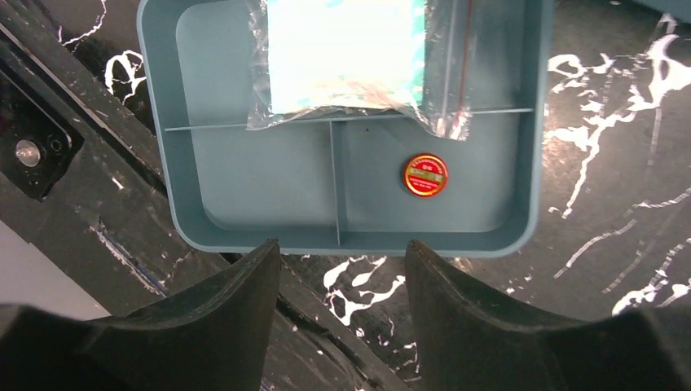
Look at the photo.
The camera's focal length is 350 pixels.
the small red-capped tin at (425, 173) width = 2.5 centimetres
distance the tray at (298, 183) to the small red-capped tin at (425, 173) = 8.2 centimetres
